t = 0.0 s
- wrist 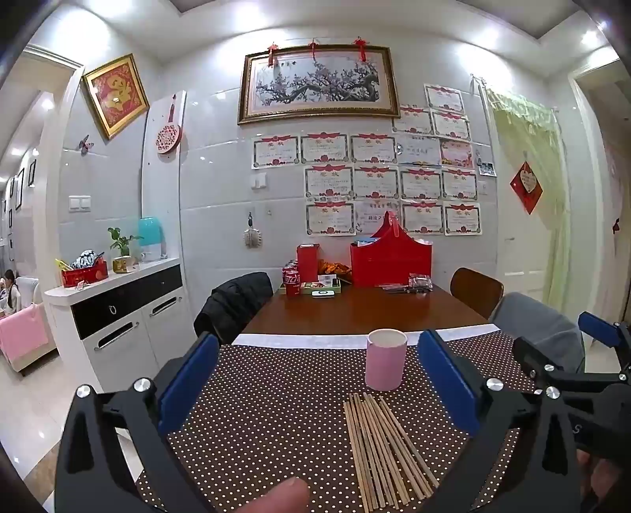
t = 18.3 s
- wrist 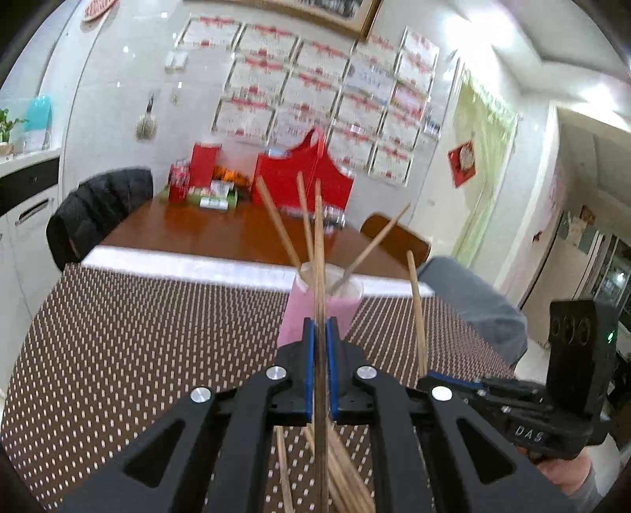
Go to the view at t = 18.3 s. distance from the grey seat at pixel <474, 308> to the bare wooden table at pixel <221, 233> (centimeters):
72.0
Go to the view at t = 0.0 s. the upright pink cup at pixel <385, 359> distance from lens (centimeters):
41.6
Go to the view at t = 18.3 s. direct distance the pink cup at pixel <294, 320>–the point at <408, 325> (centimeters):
27.3
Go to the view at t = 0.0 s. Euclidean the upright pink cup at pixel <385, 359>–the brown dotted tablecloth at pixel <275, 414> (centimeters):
22.8
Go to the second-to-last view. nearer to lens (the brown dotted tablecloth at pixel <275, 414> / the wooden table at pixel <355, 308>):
brown dotted tablecloth
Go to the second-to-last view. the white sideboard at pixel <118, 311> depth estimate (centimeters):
83.2
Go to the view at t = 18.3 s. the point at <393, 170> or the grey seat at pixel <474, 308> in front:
grey seat at pixel <474, 308>
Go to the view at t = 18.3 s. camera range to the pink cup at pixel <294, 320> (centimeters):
26.4
